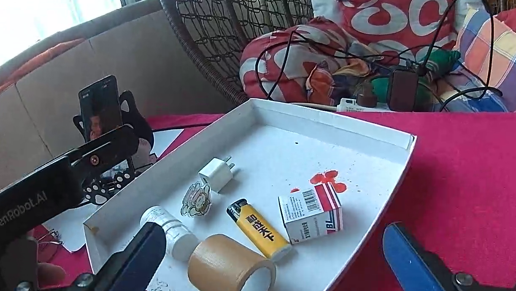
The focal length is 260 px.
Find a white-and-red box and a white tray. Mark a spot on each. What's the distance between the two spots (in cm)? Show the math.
White-and-red box: at (310, 213), depth ~ 20.1 cm
White tray: at (277, 144), depth ~ 34.6 cm
Gap across the image ~ 6.1 cm
Depth gap = 34.6 - 20.1 = 14.5 cm
Distance = sqrt(gap across the image**2 + depth gap**2) = sqrt(6.1**2 + 14.5**2) = 15.7 cm
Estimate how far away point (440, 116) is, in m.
0.306
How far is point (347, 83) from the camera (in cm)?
46.4
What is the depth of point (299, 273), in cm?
19.4
